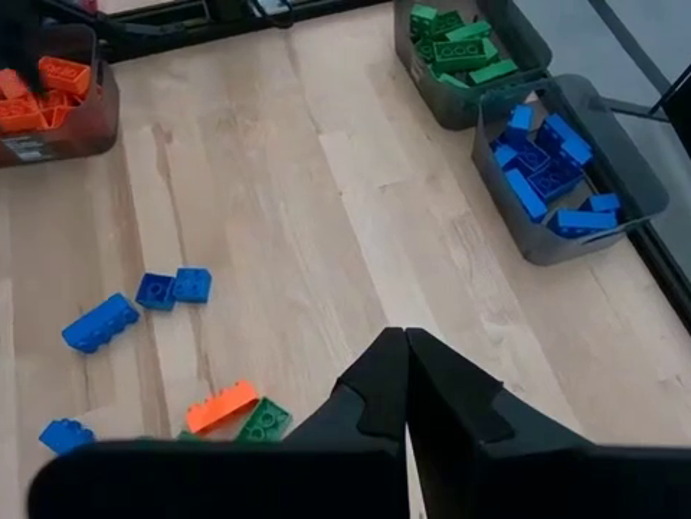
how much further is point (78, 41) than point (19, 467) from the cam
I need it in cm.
by 14.5 cm
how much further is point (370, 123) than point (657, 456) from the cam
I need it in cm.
by 57.3 cm
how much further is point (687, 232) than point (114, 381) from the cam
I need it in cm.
by 96.2 cm
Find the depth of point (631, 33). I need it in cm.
It's about 182.9 cm away.
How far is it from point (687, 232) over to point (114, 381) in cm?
Straight line: 164.7 cm.
